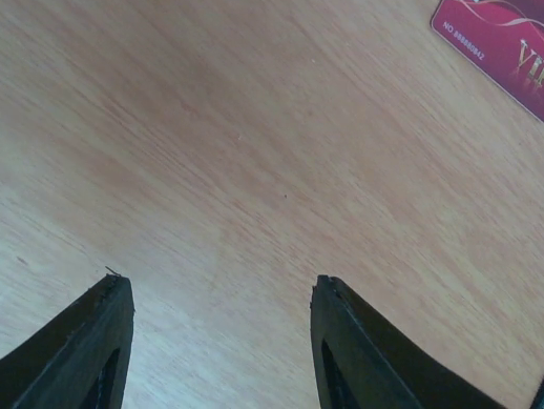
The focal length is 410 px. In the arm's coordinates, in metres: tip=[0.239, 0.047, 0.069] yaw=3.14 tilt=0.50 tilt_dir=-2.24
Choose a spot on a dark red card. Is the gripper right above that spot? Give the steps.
Dark red card: at (497, 14)
Where the gripper would land: (170, 233)
Gap right in the image ≈ 0.152 m
Gap up in the image ≈ 0.092 m
Image right, in the arm's axes = (cos(yaw), sin(yaw)) = (cos(3.14), sin(3.14)) = (-1.000, 0.002)
Image up, in the arm's axes = (-sin(yaw), cos(yaw)) = (-0.002, -1.000)
Move = gap right × image right + gap up × image up = 0.152 × (-1.000, 0.002) + 0.092 × (-0.002, -1.000) = (-0.152, -0.092) m
Target = tip + move = (0.239, 0.047) + (-0.152, -0.092) = (0.087, -0.045) m
Distance to move = √((-0.152)² + (-0.092)²) = 0.178 m
Lined up (within 0.02 m)? 0.178 ≥ 0.02, so no
